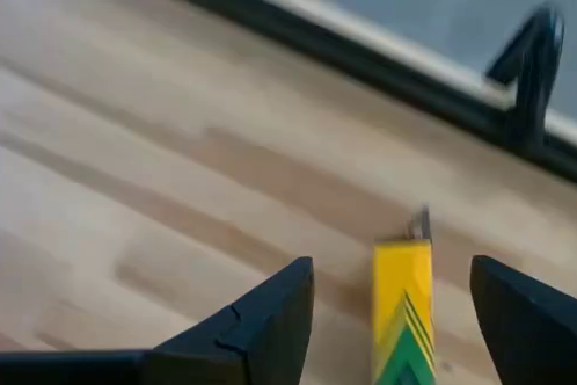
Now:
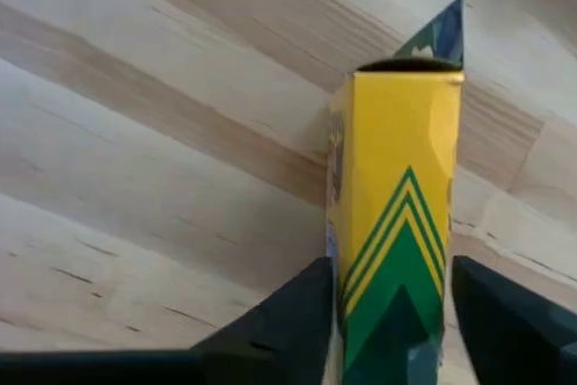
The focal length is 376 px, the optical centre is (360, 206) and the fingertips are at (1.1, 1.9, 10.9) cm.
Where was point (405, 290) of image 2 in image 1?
[409, 363]
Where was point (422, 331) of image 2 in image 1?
out of view
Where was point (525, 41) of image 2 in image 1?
[499, 207]
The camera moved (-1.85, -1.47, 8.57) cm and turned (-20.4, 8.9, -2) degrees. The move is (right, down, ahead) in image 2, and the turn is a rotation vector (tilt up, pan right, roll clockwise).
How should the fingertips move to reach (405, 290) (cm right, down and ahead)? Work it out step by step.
In image 1: (409, 363)
Lens distortion: small
Without the rotation = (409, 363) rotated by (20.4, -8.9, 2) degrees = (345, 221)
Parallax in y = 221 - 290 = -69 px
Pixels from centre = 221 - 206 = 15 px
Depth = (focal length · move down - pixels from centre · move ahead) / parallax = (376 · (-1.47) - 15 · 8.57) / (-69) = (-552.72 - 128.55) / (-69) = -681.27 / (-69) = 9.9 cm
Right of the camera = (x - centre x) · depth / focal length = (405 - 360) · 9.9 / 376 = 1.2 cm
Down from the camera = (y - centre y) · depth / focal length = (290 - 206) · 9.9 / 376 = 2.2 cm
From the fingertips = (right, down, depth) - fingertips = (1.2, 2.2, 9.9) - (1.1, 1.9, 10.9) = (0.1, 0.3, -1.0) cm
If I closed now, would that point be between the fingertips? yes
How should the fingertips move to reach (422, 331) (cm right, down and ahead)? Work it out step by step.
In image 1: out of view, so can't triangulate
Depth by eye ≈ 9.4 cm
Right of the camera = (x - centre x) · depth / focal length = (422 - 360) · 9.4 / 376 = 1.6 cm
Down from the camera = (y - centre y) · depth / focal length = (331 - 206) · 9.4 / 376 = 3.1 cm
From the fingertips = (right, down, depth) - fingertips = (1.6, 3.1, 9.4) - (1.1, 1.9, 10.9) = (0.5, 1.2, -1.5) cm
If I closed now, would that point be between the fingertips? yes
